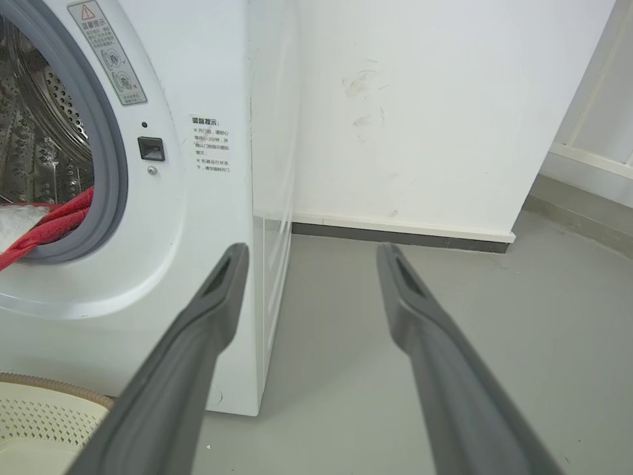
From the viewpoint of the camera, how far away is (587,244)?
1124mm

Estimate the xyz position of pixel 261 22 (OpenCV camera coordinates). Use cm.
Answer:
(-4.6, -18.0, 26.6)

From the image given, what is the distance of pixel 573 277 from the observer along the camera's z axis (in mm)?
971

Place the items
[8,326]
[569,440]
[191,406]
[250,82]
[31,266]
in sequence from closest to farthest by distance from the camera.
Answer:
[191,406], [250,82], [31,266], [8,326], [569,440]

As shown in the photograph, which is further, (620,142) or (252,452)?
(620,142)

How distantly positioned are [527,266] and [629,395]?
41.6cm

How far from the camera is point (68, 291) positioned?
0.424 metres

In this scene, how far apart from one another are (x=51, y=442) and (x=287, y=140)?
0.625 meters

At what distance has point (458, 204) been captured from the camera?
95.2cm

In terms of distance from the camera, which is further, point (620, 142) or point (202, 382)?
point (620, 142)

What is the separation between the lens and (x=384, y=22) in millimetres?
713

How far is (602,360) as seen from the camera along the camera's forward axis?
0.732 meters

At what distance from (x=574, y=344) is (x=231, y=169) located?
2.913 ft

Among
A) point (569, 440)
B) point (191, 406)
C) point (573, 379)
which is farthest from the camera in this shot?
point (573, 379)

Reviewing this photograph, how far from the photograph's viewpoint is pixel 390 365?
2.252 ft

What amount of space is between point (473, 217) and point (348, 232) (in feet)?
1.222

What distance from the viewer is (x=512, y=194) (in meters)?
0.924

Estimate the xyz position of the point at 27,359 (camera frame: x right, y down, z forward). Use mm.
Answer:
(-468, 198, 499)

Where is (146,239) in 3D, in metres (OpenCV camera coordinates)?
(-0.196, 0.002, 0.366)

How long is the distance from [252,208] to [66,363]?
0.438m

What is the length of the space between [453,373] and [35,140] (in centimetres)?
83.5

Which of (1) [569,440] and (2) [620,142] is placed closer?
(1) [569,440]

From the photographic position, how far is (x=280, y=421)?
57.5 centimetres
